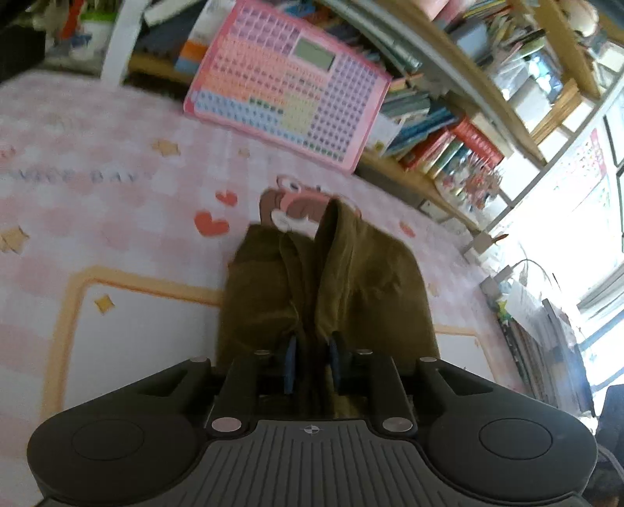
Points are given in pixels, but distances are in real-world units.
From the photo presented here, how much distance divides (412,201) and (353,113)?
300 mm

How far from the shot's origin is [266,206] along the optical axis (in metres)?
0.312

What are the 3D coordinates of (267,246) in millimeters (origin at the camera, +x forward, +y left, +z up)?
(210, 33, 17)

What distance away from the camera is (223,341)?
0.525 feet

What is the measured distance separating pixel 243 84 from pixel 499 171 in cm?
71.7

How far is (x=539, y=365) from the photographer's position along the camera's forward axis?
0.403 meters

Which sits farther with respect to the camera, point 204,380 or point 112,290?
point 112,290

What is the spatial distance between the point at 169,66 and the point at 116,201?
1.017 feet

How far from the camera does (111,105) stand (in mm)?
275

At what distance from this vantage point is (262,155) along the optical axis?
0.386 meters

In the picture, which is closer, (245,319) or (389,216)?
(245,319)

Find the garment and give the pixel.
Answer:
(351, 280)

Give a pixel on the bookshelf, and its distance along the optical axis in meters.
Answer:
(449, 128), 0.587 meters

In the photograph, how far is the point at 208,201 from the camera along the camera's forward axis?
267 mm

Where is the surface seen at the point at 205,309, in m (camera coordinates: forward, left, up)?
(0.196, 0.076, -0.028)

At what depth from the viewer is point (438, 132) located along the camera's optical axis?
56.2cm

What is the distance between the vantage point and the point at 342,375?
98mm

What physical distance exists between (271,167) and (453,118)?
0.444 metres

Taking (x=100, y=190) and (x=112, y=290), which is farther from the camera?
(x=100, y=190)
